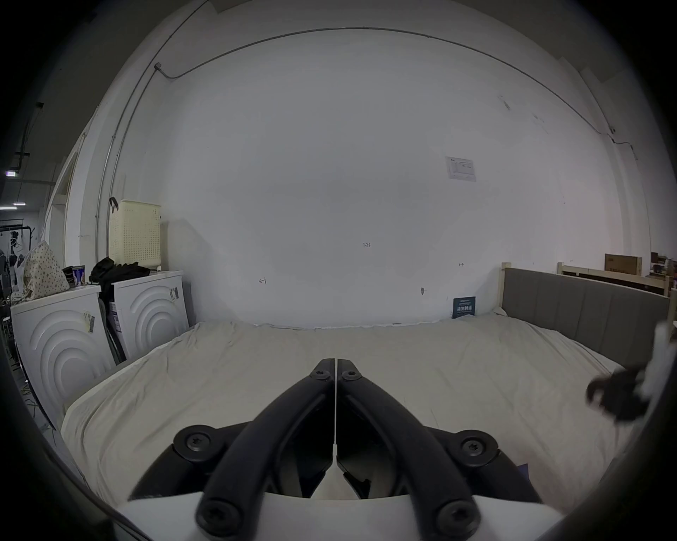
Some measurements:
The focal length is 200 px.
Q: From the camera, how far is the spot at pixel (x=349, y=290)? [cm] No need to be exact. Digits only.
A: 117
Q: The spot at pixel (x=495, y=180) — depth? [cm] No need to be exact. Digits only.
A: 105
Q: I'd like the distance from the camera to the spot at pixel (x=466, y=259). [cm] No need to be exact. Digits only.
A: 112
Q: how far away is the spot at pixel (x=353, y=175) from the camera in this shot
[cm] No need to be exact. Digits only.
A: 111
Q: Looking at this photo, what's the depth of the spot at pixel (x=248, y=334)? [cm] No need to be exact. Digits only.
A: 96
Q: Distance of the spot at pixel (x=490, y=335) from the lens? [cm] No need to be exact. Digits only.
A: 76
Q: What's the depth to the spot at pixel (x=435, y=408)? [cm] No need to be exact. Digits only.
A: 42
